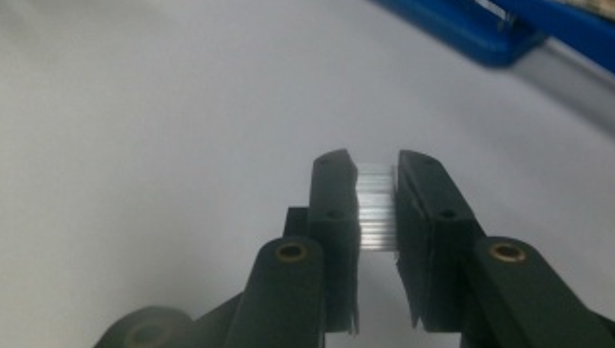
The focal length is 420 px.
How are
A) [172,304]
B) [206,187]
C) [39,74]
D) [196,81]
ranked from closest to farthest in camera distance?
[172,304]
[206,187]
[196,81]
[39,74]

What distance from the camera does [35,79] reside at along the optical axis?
0.713ft

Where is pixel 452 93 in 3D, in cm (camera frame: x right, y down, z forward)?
(6.1, -3.4, 17.0)

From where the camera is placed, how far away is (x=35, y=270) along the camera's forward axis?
15.7cm

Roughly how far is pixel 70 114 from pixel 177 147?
0.062 meters

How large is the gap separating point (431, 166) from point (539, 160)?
79 millimetres

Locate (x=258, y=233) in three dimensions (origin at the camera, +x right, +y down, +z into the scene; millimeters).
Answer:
(-17, 21, 150)

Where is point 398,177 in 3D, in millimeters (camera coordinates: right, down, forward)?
(21, 1, 93)

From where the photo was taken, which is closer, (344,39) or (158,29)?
(344,39)

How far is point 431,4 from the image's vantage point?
185mm

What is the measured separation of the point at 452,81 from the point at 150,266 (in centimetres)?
13.8

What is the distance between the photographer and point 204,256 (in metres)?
0.149

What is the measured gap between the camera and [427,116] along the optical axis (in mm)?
166

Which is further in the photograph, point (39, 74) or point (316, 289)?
point (39, 74)

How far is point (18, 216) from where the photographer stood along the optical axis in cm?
17.1

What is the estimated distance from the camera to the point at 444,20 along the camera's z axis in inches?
7.08

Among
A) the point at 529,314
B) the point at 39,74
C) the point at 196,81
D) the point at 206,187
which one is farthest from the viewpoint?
the point at 39,74

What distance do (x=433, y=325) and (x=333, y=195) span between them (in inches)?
1.21

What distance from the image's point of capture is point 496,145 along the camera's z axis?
0.502ft

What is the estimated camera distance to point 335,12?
0.211m

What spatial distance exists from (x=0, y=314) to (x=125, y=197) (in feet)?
0.177

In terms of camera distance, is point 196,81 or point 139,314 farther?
point 196,81

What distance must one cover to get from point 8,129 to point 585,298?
24.1 centimetres
